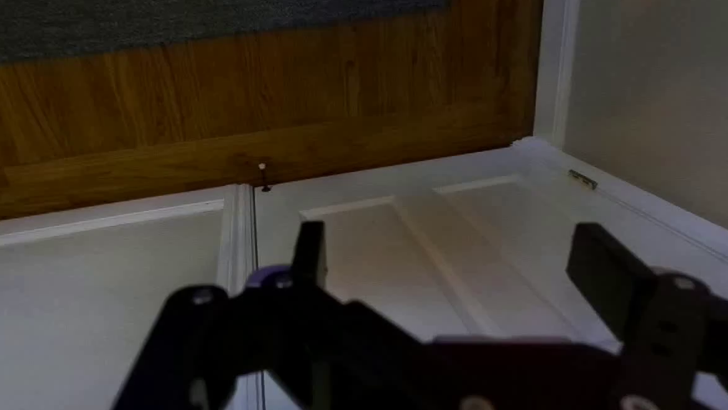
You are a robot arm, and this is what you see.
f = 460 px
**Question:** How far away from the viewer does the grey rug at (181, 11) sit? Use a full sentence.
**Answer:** The range from the camera to the grey rug at (181, 11) is 1.083 metres.

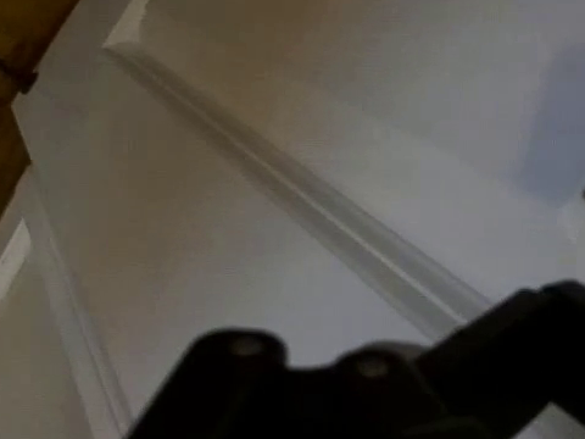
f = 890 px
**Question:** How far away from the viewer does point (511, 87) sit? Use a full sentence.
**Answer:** The range from the camera to point (511, 87) is 0.257 metres.

